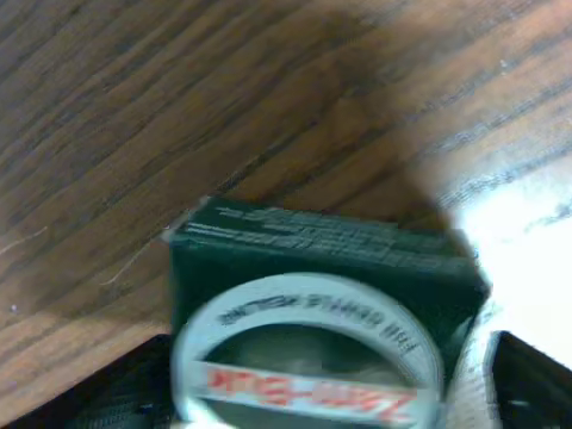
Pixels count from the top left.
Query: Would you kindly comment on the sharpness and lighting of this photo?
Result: The photo is rather soft and blurry, with strong glare on the right side.
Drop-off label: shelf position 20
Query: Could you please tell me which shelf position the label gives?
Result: Shelf position 20
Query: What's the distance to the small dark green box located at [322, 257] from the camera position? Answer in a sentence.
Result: The small dark green box located at [322, 257] has a depth from the camera of 67 mm.
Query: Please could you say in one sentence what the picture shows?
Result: It shows a close-up of a dark green Zam-Buk box between dark gripper fingers, with a brown wood-grain surface behind it.
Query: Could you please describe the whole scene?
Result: A dark green box with a white ring-shaped logo and red "Zam-Buk" lettering is near the bottom of the view, on or just above a brown wood-grain surface. Dark, blurry gripper fingers show at the lower left and lower right. A bright patch of glare lights up the right side of the surface.
